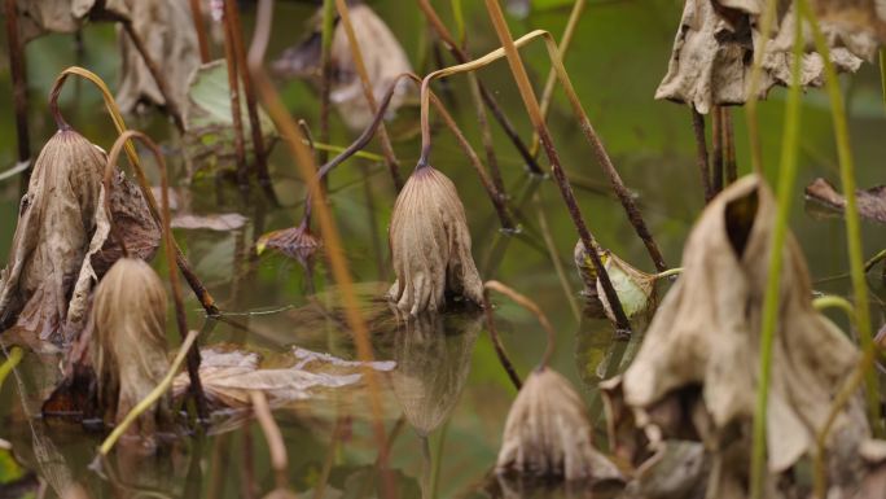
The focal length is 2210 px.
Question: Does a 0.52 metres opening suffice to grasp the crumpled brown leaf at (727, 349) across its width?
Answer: yes

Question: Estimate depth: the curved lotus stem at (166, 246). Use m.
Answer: approx. 2.33 metres

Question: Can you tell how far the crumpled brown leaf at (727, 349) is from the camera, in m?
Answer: approx. 2.05 metres

